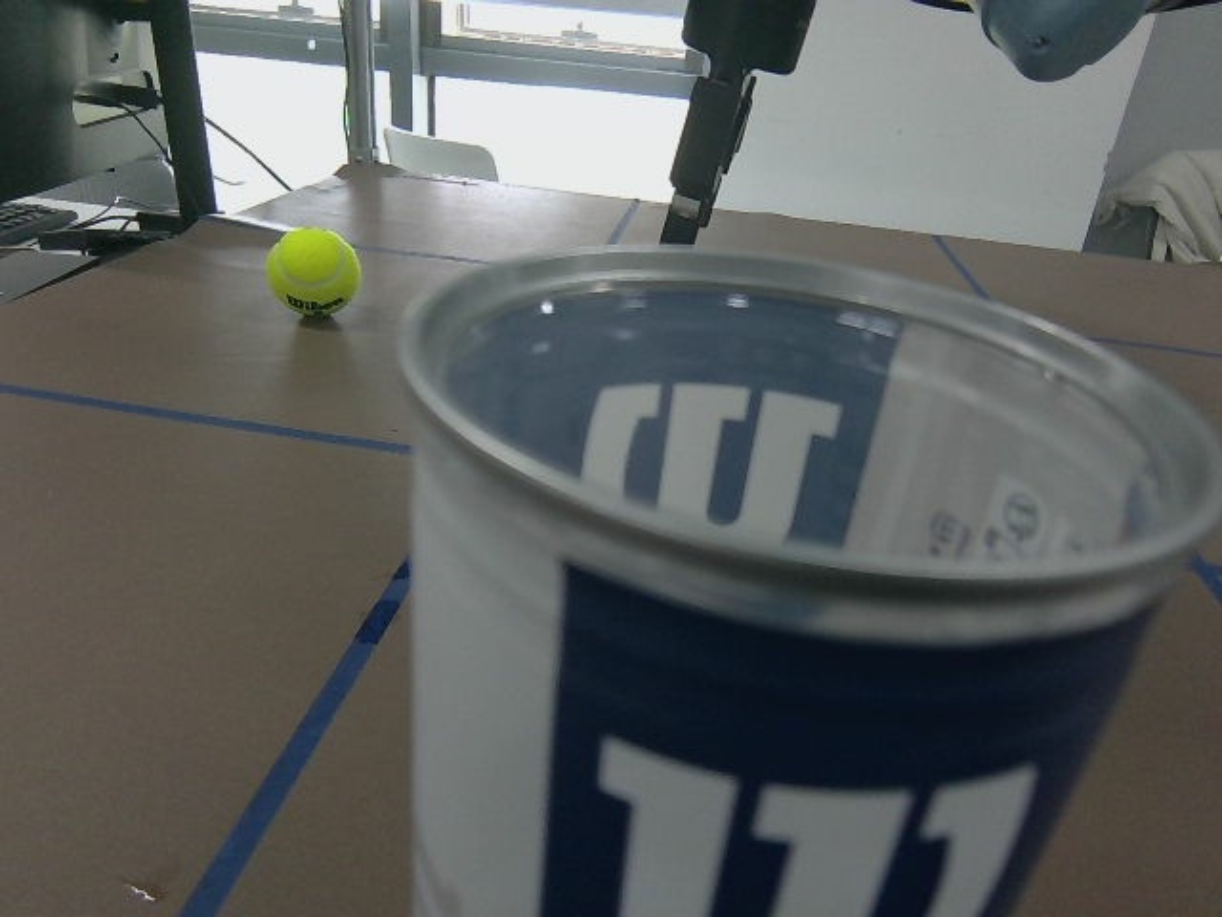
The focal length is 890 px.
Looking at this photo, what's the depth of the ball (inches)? The picture puts the ball at a depth of 26.0 inches.
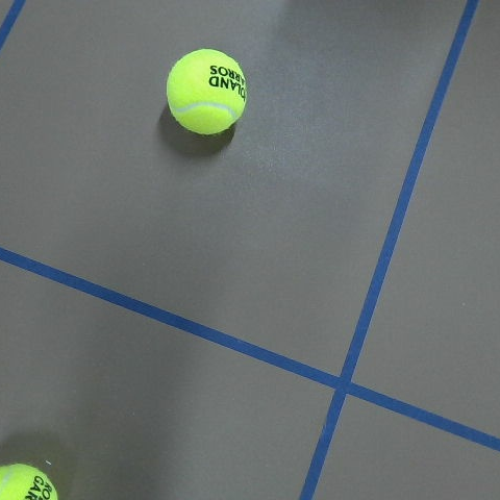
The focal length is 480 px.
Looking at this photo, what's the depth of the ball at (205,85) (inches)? The picture puts the ball at (205,85) at a depth of 14.9 inches.
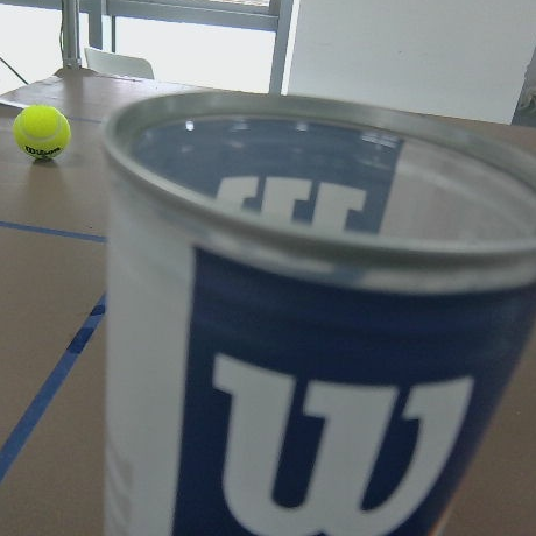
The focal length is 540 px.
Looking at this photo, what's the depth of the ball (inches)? The picture puts the ball at a depth of 26.0 inches.
